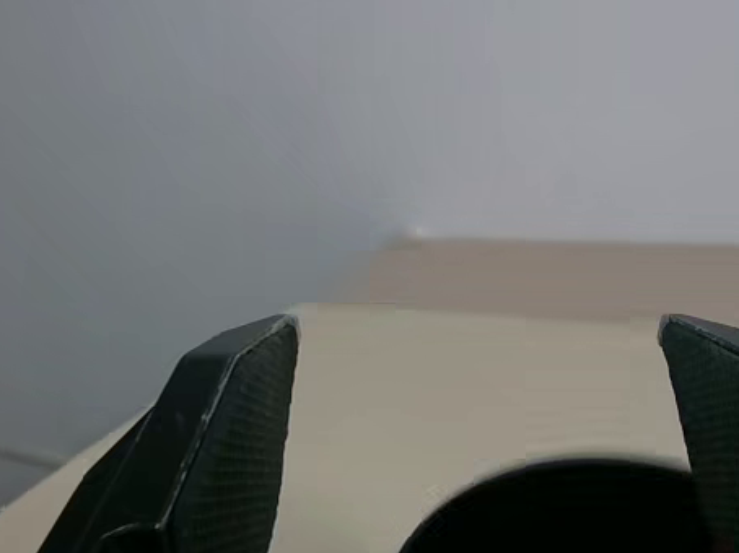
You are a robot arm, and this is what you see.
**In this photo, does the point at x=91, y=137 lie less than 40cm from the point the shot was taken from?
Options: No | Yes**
No

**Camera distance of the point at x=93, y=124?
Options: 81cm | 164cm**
81cm

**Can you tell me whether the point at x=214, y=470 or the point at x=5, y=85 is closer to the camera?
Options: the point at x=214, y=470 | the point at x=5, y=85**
the point at x=214, y=470

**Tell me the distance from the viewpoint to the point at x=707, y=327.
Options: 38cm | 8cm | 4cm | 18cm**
8cm

